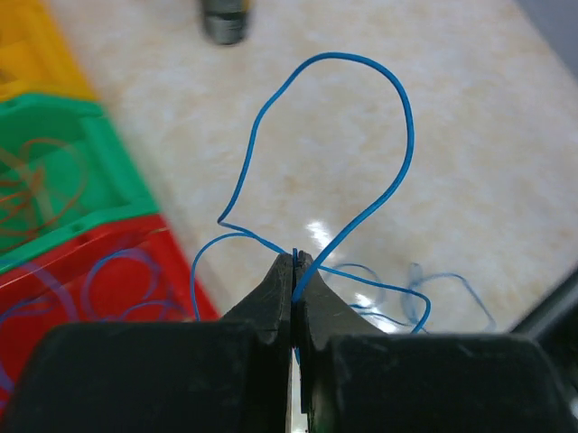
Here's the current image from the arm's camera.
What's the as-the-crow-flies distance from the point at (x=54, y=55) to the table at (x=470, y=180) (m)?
0.457 m.
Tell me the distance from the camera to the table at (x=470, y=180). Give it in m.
0.426 m.
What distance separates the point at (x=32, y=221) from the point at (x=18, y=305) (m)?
0.076 m.
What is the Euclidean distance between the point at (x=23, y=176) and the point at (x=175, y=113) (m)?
0.154 m.
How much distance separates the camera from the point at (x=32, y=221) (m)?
0.325 m.
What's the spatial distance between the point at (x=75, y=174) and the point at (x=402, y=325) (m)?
0.366 m.
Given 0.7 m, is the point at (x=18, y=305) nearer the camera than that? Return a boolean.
True
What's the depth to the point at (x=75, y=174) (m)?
0.338 m.
